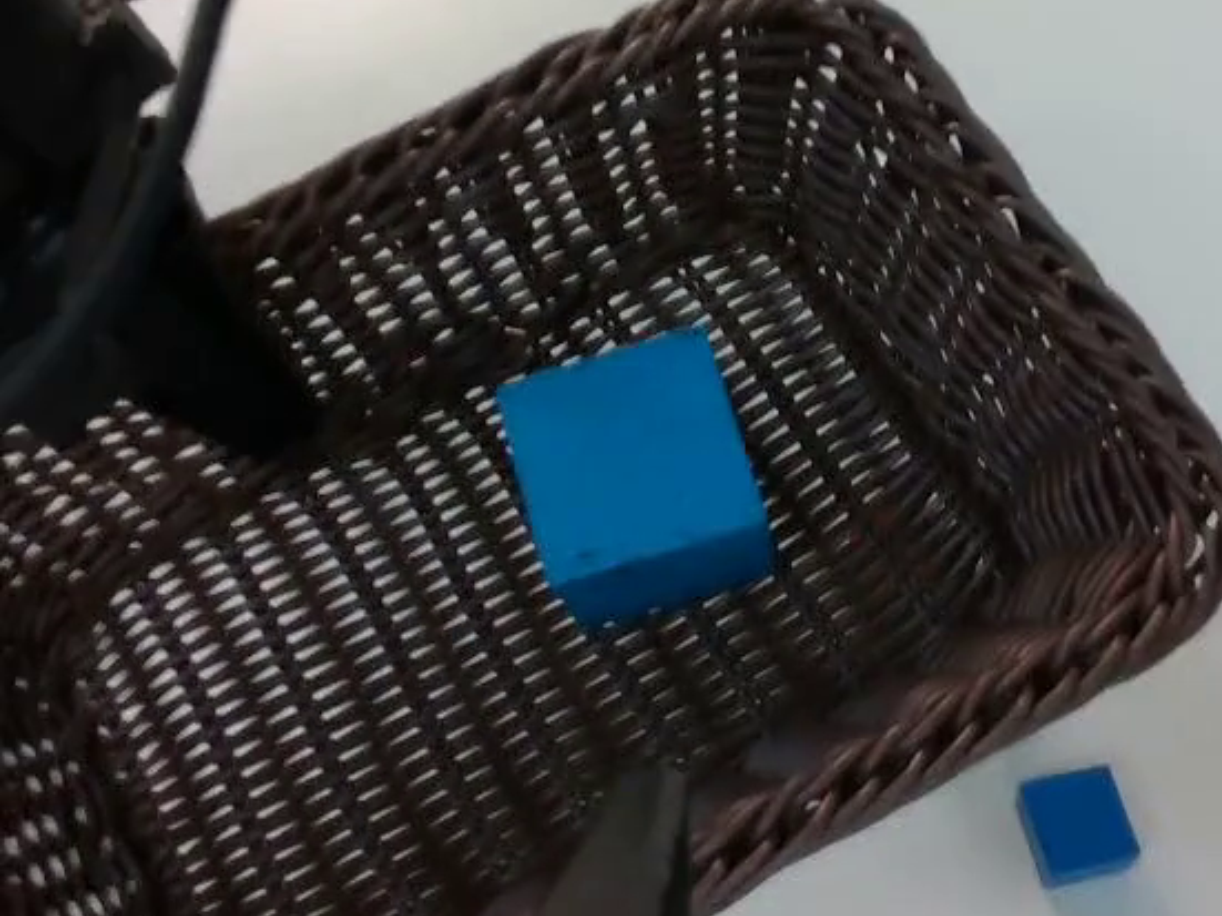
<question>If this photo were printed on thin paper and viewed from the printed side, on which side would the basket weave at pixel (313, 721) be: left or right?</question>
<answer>left</answer>
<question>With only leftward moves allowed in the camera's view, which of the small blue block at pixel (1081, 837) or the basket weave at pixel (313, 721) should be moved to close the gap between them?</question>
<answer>the small blue block</answer>
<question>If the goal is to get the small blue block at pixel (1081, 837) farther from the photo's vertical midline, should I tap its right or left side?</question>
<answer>left</answer>
